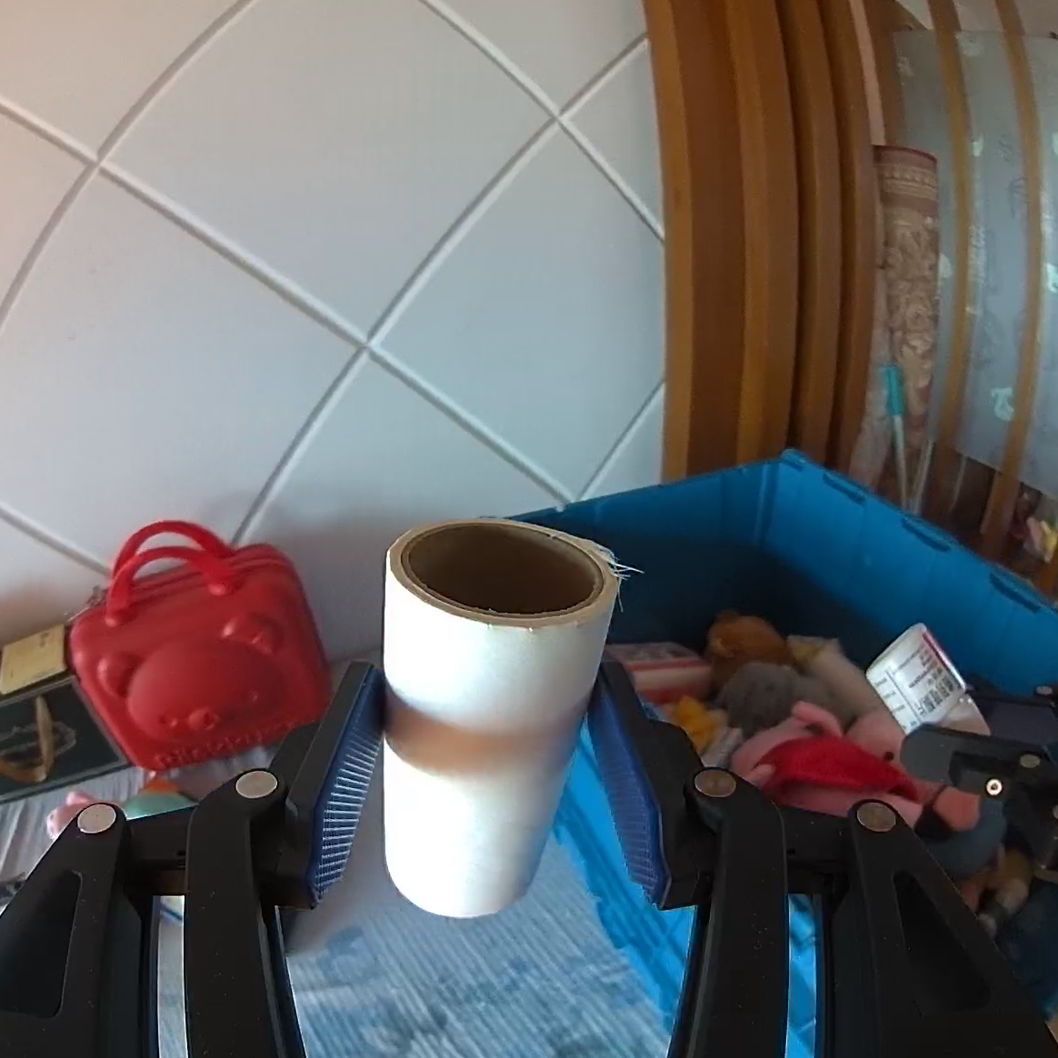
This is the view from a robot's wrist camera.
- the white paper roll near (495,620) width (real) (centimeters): 3.8
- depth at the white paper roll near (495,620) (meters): 0.088
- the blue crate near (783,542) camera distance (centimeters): 62.9
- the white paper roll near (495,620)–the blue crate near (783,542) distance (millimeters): 652
